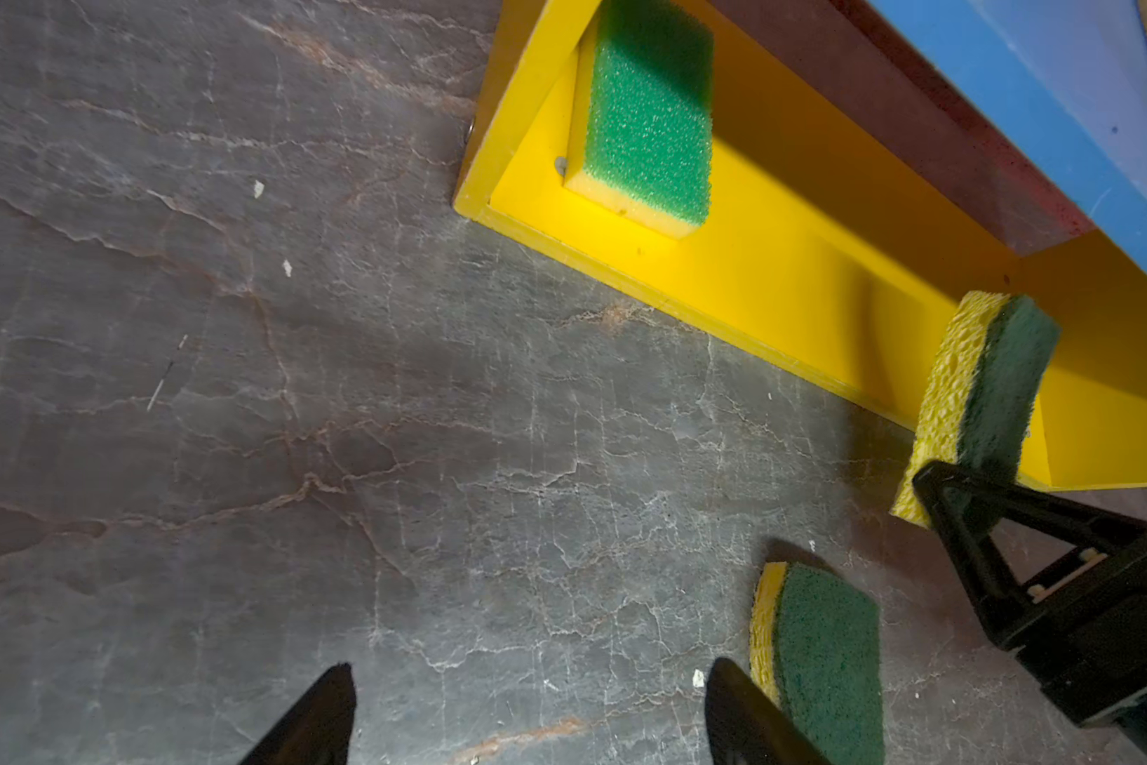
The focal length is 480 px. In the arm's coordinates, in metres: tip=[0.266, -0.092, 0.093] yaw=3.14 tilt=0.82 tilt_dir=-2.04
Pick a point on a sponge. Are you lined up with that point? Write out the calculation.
Sponge: pixel (1007, 379)
Where the gripper would land if lowered straight down: (427, 623)
Offset right in the image ~ 0.257 m
Offset up in the image ~ 0.096 m
Image right, in the arm's axes = (cos(yaw), sin(yaw)) = (cos(3.14), sin(3.14)) = (-1.000, 0.002)
Image up, in the arm's axes = (-sin(yaw), cos(yaw)) = (-0.002, -1.000)
Move = offset right * image right + offset up * image up = 0.257 * (-1.000, 0.002) + 0.096 * (-0.002, -1.000) = (-0.257, -0.095) m
New position = tip + move = (0.266, -0.092) + (-0.257, -0.095) = (0.009, -0.187) m
Distance to move = sqrt((-0.257)**2 + (-0.095)**2) = 0.274 m
Lined up (within 0.02 m)? 0.274 >= 0.02, so no
